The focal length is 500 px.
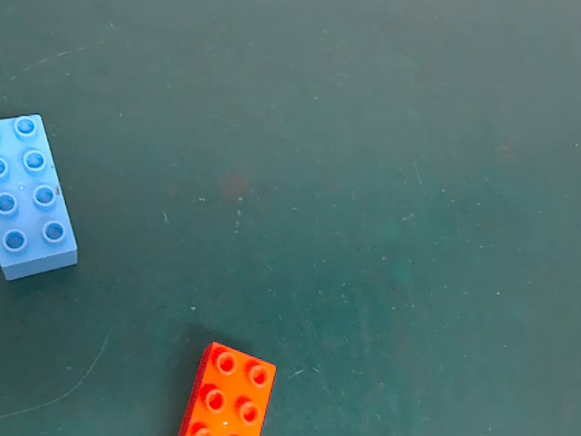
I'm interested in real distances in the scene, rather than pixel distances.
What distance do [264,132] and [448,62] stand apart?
152 mm

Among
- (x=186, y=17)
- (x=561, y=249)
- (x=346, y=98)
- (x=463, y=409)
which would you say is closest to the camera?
(x=463, y=409)

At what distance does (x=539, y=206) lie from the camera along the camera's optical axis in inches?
13.70

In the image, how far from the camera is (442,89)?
1.164ft

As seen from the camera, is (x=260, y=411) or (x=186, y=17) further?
(x=186, y=17)

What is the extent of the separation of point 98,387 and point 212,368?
0.165 feet

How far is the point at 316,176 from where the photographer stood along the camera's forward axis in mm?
290

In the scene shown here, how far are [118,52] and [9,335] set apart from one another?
152 mm

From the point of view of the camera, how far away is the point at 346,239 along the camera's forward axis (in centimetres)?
28.1

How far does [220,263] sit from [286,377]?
0.202ft

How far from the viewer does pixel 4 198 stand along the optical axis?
0.200 meters

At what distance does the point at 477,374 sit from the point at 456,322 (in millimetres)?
29

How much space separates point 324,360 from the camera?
249 millimetres

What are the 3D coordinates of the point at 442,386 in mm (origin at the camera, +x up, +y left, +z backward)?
(-86, -80, -268)

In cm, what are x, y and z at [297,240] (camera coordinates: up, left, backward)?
(-1.3, -0.2, -26.9)

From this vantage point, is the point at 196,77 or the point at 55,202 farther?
the point at 196,77

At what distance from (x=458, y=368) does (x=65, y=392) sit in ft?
0.671

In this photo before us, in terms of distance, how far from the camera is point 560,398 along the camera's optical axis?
29.6cm

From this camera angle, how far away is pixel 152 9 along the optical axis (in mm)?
293

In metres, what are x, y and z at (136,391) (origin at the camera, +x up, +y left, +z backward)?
(-0.073, 0.069, -0.207)

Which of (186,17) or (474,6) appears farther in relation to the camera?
(474,6)

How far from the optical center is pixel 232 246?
0.253 metres

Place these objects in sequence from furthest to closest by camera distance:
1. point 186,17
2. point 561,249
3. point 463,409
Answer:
1. point 561,249
2. point 186,17
3. point 463,409
